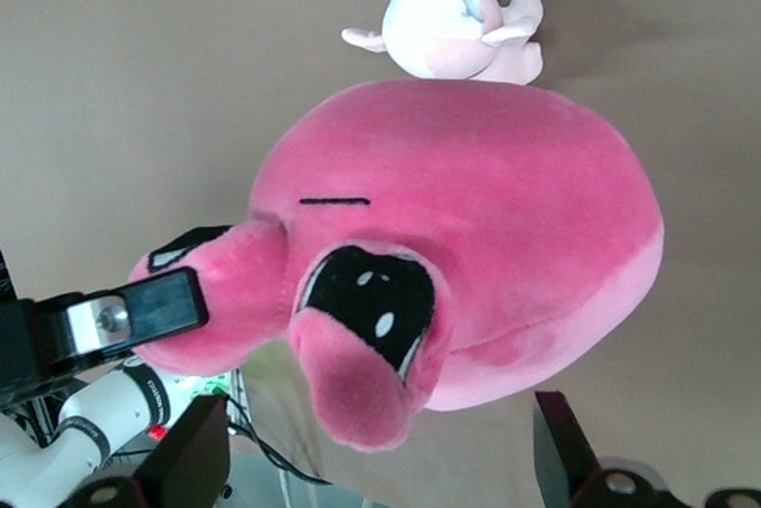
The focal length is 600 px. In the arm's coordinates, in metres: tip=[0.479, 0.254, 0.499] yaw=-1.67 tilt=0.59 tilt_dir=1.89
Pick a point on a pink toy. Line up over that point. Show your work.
Pink toy: pixel (444, 238)
Going straight down, the gripper lands at: (423, 364)
Offset right in the image ≈ -0.014 m (measured parallel to the ground, though from here the point appears right of the landing spot)
Offset up in the image ≈ 0.023 m
Image right, in the arm's axes = (cos(yaw), sin(yaw)) = (cos(-1.67), sin(-1.67)) = (-0.099, -0.995)
Image up, in the arm's axes = (-sin(yaw), cos(yaw)) = (0.995, -0.099)
Move = offset right · image right + offset up · image up = -0.014 · (-0.099, -0.995) + 0.023 · (0.995, -0.099) = (0.024, 0.012) m
Target = tip + move = (0.479, 0.254) + (0.024, 0.012) = (0.503, 0.266) m
Distance to move = √(0.024² + 0.012²) = 0.027 m
Lined up before the move (within 0.02 m)? 0.027 ≥ 0.02, so no
